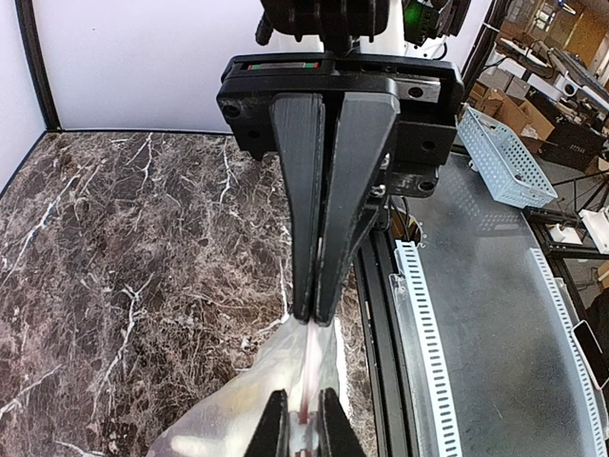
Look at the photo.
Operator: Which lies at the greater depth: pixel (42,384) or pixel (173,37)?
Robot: pixel (173,37)
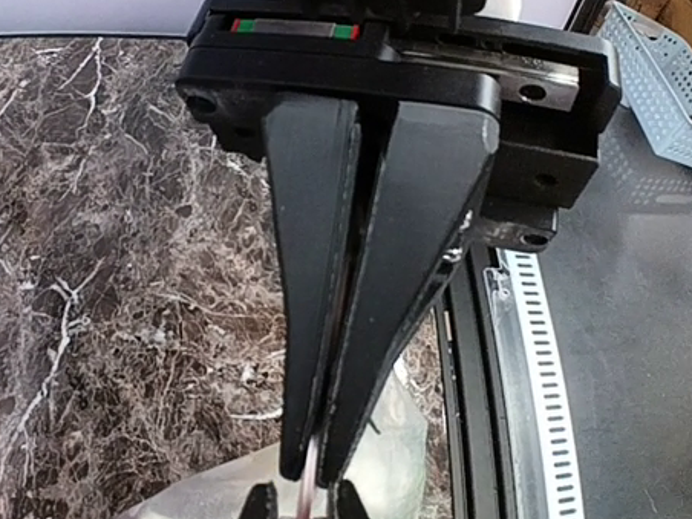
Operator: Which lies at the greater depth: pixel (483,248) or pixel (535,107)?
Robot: pixel (483,248)
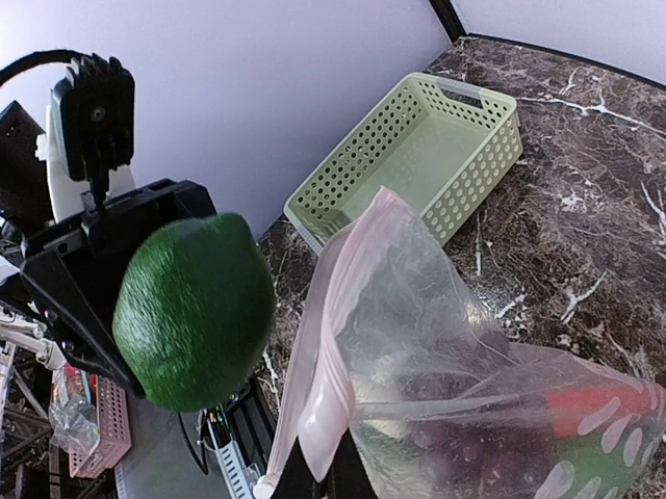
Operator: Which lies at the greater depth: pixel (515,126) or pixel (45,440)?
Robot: pixel (45,440)
